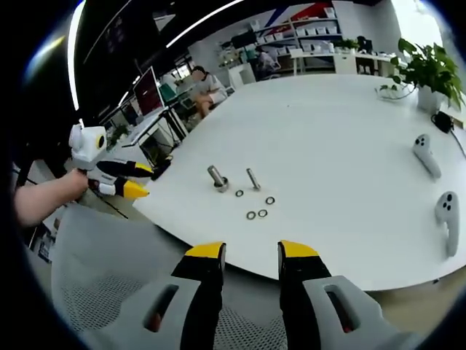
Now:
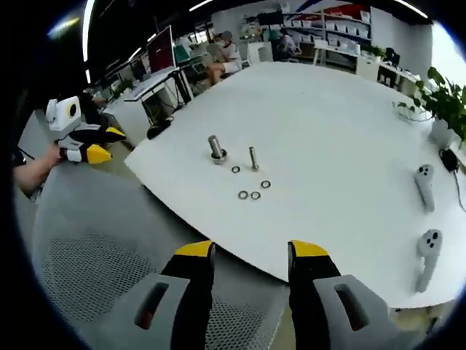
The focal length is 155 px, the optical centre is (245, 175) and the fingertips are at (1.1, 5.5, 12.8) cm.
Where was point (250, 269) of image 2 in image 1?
[271, 283]
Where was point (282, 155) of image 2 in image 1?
[280, 169]
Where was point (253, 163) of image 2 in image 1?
[254, 183]
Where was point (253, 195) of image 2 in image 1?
[260, 214]
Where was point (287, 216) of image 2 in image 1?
[297, 224]
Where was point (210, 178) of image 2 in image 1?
[217, 205]
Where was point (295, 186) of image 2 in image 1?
[298, 195]
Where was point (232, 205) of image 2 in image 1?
[242, 227]
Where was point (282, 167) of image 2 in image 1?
[282, 180]
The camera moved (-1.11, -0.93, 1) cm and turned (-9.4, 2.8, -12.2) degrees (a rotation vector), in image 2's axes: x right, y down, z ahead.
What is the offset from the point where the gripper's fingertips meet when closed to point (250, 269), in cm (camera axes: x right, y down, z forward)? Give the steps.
Match in image 1: (271, 283)
Lens distortion: too large to triangulate
Depth ≈ 20.5 cm
Right of the camera ≈ 0.8 cm
Down from the camera ≈ 14.4 cm
From the fingertips = (right, down, depth) - fingertips = (0.8, 14.4, 20.5) - (1.1, 5.5, 12.8) = (-0.3, 8.9, 7.7) cm
Would the fingertips close on that exact spot? no
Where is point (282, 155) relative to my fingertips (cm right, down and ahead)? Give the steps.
Match in image 1: (280, 169)
Lens distortion: small
Without the rotation = (280, 169) rotated by (9.4, -2.8, 12.2) degrees = (276, 150)
Parallax in x = 276 - 282 = -6 px, too small to triangulate
Depth ≈ 33.3 cm
Right of the camera ≈ 8.4 cm
Down from the camera ≈ -4.3 cm
From the fingertips = (right, down, depth) - fingertips = (8.4, -4.3, 33.3) - (1.1, 5.5, 12.8) = (7.3, -9.8, 20.5) cm
Would the fingertips close on that exact spot? no
